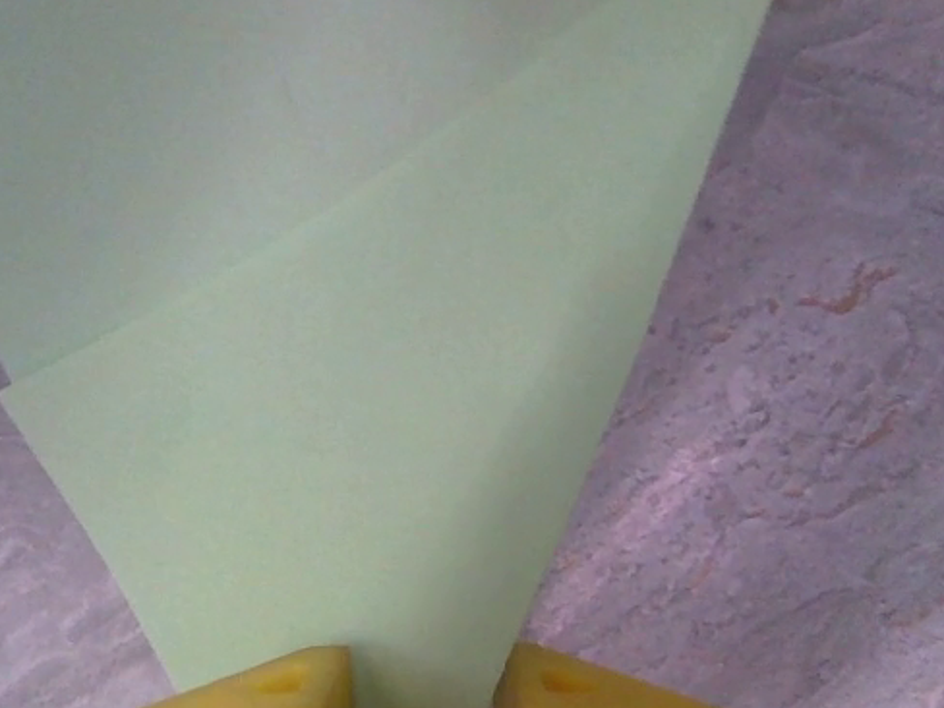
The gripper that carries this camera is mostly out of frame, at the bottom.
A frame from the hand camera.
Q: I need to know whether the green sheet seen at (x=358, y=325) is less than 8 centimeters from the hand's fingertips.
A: yep
